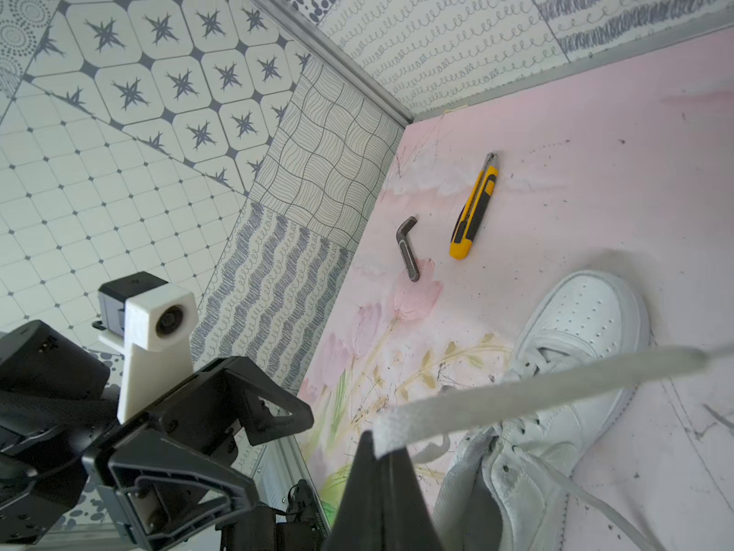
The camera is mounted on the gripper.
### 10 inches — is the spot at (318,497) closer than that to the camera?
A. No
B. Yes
A. No

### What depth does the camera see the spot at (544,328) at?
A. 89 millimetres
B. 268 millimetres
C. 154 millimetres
B. 268 millimetres

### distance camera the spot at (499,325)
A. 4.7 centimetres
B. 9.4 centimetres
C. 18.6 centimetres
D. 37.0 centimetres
D. 37.0 centimetres

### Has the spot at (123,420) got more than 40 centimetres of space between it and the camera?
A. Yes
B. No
B. No

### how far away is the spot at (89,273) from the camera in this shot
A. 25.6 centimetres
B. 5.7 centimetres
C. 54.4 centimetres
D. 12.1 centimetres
C. 54.4 centimetres

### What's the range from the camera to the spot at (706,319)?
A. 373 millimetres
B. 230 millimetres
B. 230 millimetres

